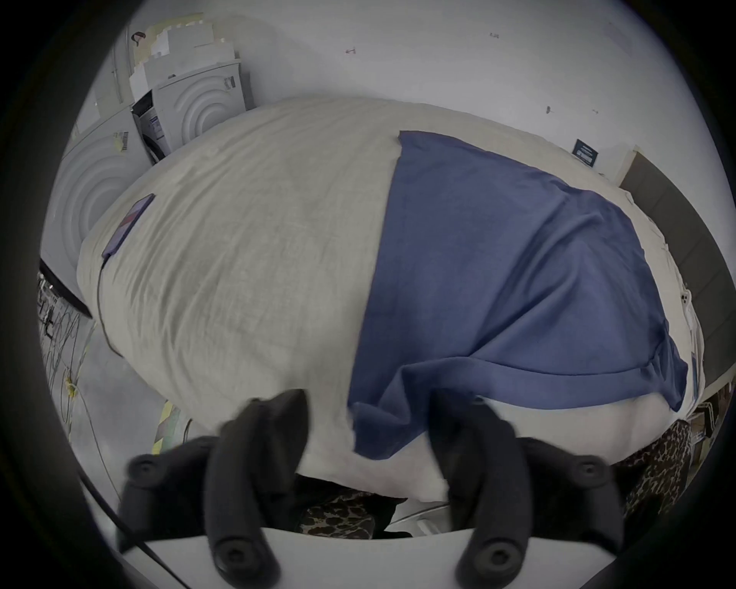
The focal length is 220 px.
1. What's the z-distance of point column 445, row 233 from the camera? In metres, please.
0.199
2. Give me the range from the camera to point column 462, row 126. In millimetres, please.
443
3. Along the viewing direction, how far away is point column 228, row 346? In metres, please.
0.139
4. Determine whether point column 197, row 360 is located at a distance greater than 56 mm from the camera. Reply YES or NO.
YES
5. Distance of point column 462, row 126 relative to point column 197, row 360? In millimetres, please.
718
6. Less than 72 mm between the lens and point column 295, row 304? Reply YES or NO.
NO
